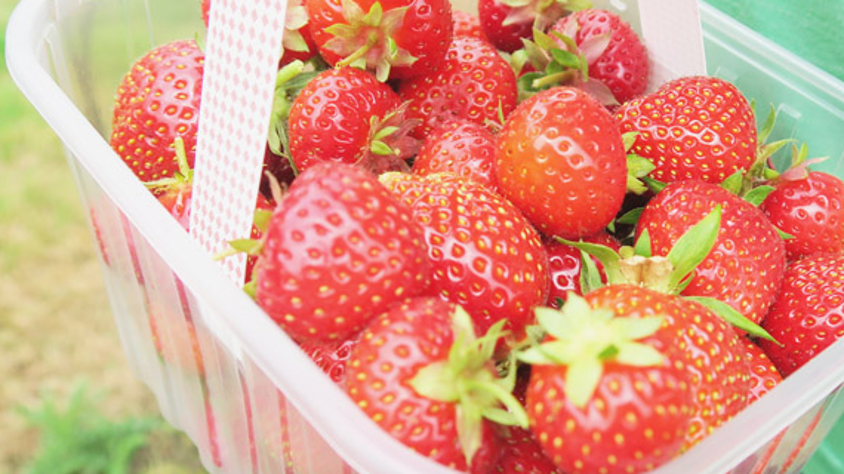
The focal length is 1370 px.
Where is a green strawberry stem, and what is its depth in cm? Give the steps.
Position in the image: (471, 382)
Endpoints: (456, 307), (480, 448)
Apparent span = √((480 − 456)² + (448 − 307)²) = 143 px
True span ≈ 2.7 cm
Distance = focal length × true span / apparent span = 1370 × 2.7 / 143 = 25.9 cm
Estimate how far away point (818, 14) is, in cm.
37.8
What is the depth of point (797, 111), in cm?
37.3
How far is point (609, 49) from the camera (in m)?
0.366
